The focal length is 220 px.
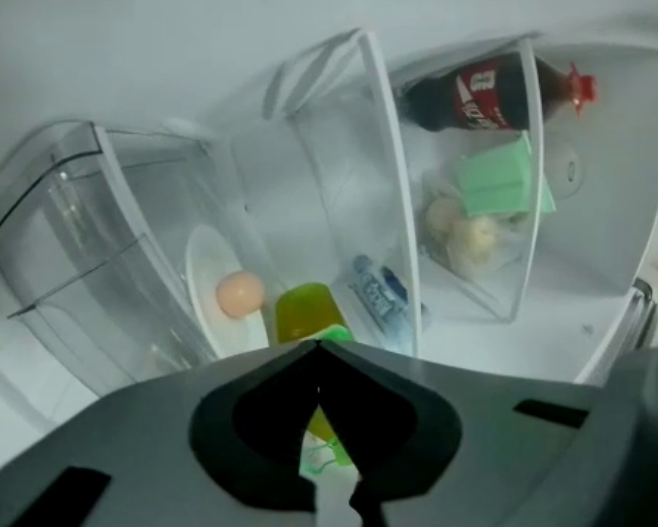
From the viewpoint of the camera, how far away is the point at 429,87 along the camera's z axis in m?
0.277

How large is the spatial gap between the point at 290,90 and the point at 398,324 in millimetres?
356

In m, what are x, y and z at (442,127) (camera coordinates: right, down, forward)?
(0.206, -0.236, 0.328)

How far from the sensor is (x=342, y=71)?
16.9cm

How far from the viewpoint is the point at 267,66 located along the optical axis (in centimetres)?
11.2

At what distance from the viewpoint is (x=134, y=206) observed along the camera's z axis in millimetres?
103

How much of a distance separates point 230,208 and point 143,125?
0.258 metres

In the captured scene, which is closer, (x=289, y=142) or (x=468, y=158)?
(x=468, y=158)

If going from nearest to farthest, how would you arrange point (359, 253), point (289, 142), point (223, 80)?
point (223, 80) < point (289, 142) < point (359, 253)

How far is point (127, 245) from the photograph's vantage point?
96 mm

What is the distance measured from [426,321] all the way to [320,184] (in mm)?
321

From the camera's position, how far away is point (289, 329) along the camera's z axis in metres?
0.354

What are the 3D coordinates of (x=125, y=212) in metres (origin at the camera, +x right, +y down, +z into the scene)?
(-0.115, -0.026, 0.096)

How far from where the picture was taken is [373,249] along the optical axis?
512mm

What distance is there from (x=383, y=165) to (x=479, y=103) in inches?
8.81

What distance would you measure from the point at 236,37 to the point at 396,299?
0.375 m

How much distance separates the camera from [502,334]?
12.38 inches

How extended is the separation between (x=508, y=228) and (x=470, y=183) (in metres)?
0.142

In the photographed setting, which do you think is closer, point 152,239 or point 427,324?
point 152,239

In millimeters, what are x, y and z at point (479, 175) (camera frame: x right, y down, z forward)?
(226, -125, 282)

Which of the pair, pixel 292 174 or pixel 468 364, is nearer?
pixel 468 364

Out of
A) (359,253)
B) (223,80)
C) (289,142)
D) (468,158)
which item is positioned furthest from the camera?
(359,253)

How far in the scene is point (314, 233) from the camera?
45.2 centimetres
